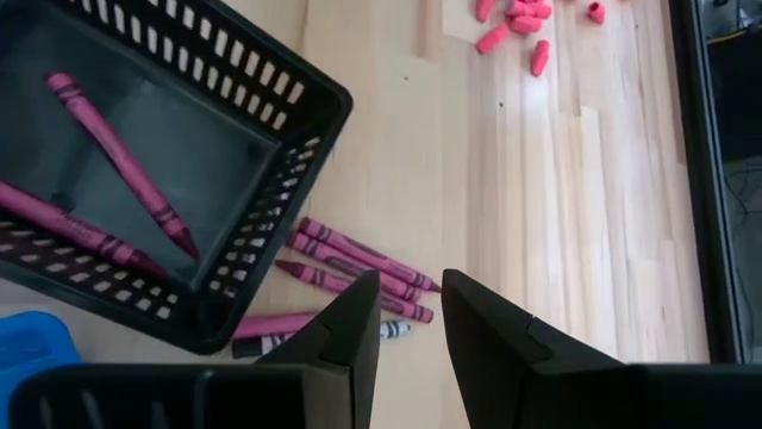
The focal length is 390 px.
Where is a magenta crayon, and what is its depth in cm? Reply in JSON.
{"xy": [67, 89], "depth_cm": 15.6}
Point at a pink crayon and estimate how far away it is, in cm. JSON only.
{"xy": [30, 209], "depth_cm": 14.4}
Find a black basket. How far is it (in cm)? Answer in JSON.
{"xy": [276, 103], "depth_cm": 17.3}
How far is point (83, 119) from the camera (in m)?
0.157
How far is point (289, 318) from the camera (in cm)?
18.4
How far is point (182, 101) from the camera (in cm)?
17.9
